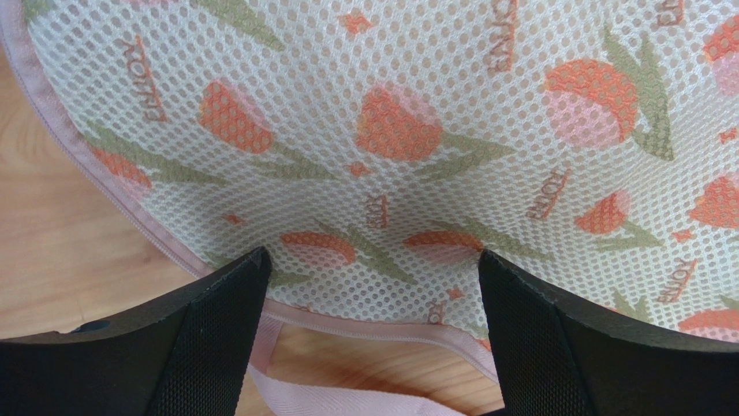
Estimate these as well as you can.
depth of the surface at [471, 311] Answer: 6in
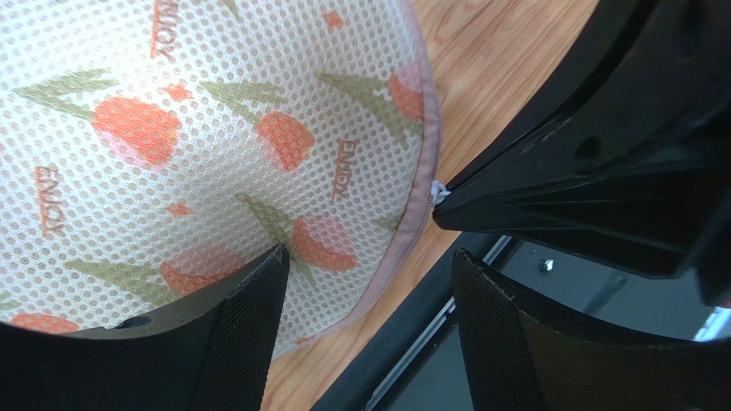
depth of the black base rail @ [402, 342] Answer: 7in
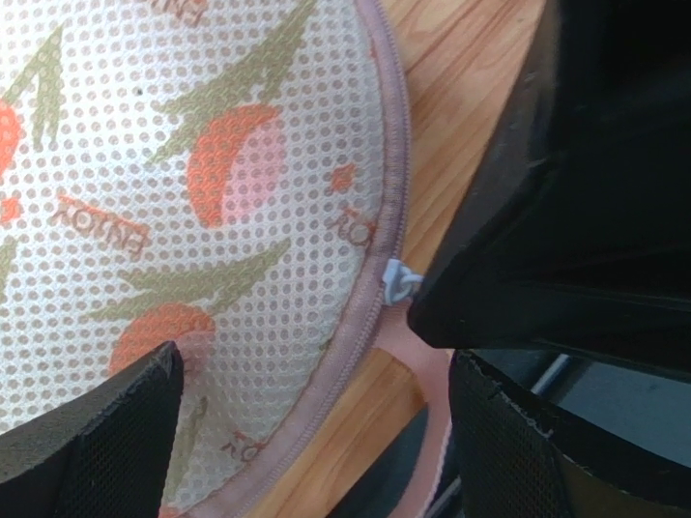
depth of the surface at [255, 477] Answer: 6in
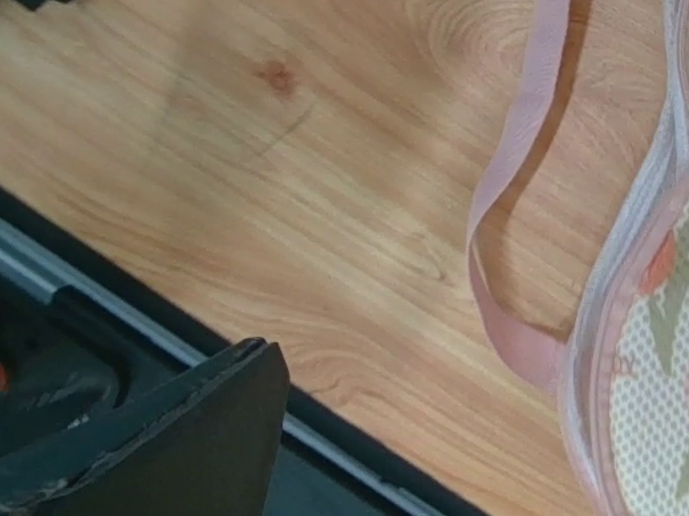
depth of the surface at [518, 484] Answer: 13in
